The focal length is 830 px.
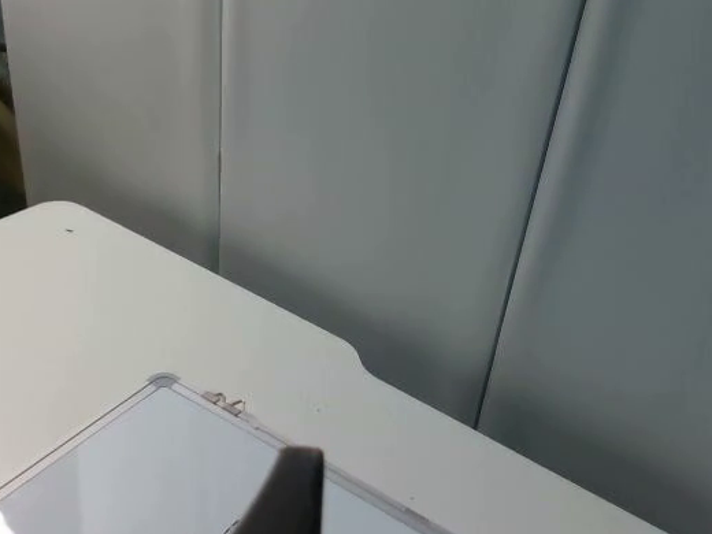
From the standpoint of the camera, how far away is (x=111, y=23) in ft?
3.343

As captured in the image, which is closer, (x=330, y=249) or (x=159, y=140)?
(x=330, y=249)

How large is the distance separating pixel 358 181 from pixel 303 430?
26.6cm

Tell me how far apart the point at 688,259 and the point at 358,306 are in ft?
1.240

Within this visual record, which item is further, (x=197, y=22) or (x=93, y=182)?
(x=93, y=182)

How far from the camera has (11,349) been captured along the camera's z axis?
0.846 m

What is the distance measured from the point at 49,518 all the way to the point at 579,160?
526 mm

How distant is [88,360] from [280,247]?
267 mm

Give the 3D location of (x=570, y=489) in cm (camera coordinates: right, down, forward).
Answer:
(19.9, 20.7, 77.9)

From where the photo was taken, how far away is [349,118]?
851mm

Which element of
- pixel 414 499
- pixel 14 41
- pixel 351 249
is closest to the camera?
pixel 414 499

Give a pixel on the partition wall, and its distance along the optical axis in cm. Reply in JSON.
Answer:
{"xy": [382, 137], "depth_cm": 83.5}

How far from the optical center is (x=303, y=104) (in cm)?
88.4

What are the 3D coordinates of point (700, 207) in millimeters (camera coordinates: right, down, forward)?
(271, -47, 670)

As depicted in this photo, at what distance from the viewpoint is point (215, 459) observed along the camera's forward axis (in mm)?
745

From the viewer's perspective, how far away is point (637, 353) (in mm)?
758

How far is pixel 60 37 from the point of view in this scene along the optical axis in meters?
1.088

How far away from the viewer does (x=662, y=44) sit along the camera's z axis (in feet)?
2.090
